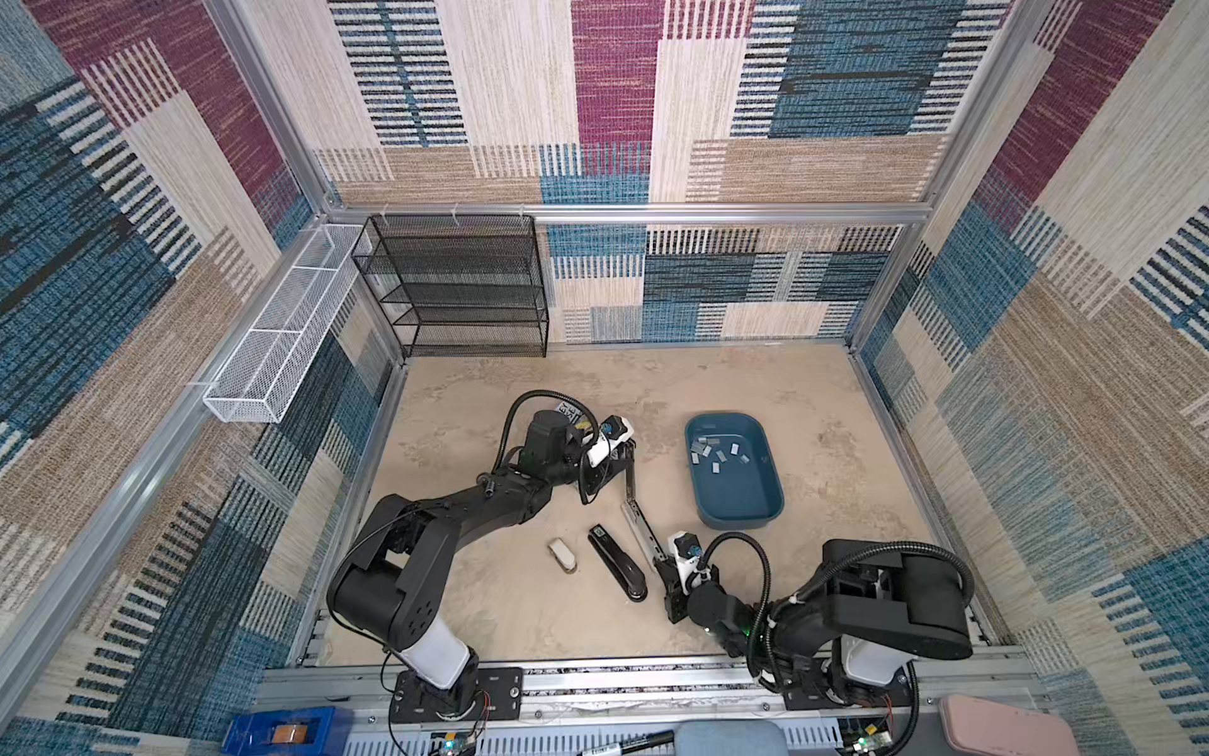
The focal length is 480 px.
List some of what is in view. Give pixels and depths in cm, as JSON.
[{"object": "small white mini stapler", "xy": [560, 551], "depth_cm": 86.3}, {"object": "teal plastic tray", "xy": [737, 475], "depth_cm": 97.9}, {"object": "black wire mesh shelf", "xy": [449, 285], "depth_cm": 112.6}, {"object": "white wire mesh basket", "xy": [256, 383], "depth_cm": 71.4}, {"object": "staple strips in tray", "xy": [703, 445], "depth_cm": 103.0}, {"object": "pink case", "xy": [962, 717], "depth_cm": 70.4}]
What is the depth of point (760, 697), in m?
0.749
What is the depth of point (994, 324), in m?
0.824
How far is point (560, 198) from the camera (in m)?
0.964
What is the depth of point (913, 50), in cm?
77.0
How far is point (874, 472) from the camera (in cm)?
100.6
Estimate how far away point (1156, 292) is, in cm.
57.5
